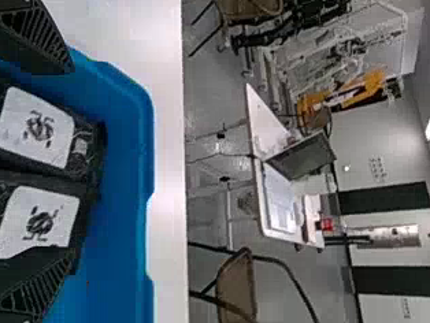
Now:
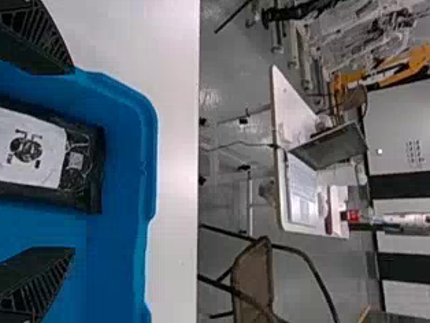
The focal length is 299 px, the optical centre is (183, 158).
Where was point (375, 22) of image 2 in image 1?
[333, 49]
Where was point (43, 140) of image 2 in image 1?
[54, 123]
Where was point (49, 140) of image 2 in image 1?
[60, 124]
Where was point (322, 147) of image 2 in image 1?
[295, 157]
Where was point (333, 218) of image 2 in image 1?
[309, 227]
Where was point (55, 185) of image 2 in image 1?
[62, 166]
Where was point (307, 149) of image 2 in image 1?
[281, 160]
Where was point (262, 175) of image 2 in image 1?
[240, 187]
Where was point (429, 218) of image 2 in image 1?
[395, 230]
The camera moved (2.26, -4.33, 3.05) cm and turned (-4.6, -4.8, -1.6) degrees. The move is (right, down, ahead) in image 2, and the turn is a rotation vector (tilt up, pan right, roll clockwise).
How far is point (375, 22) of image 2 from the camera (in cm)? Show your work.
In image 1: (333, 49)
Lens distortion: small
Corrected for the turn = (333, 49) rotated by (4.6, 4.8, 1.6) degrees = (375, 20)
Disparity in y = 20 - 22 = -2 px, too small to triangulate
Depth by eye: about 355.4 cm
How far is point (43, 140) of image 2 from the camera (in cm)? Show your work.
In image 1: (54, 123)
Lens distortion: small
Corrected for the turn = (54, 123) rotated by (4.6, 4.8, 1.6) degrees = (83, 97)
Disparity in y = 97 - 140 = -43 px
Pixels from centre = 97 - 158 = -61 px
Depth = (focal length * move down - pixels from centre * move ahead) / disparity = (299 * (-4.33) - (-61) * 3.05) / (-43) = (-1294.67 - (-186.05)) / (-43) = -1108.62 / (-43) = 25.8 cm
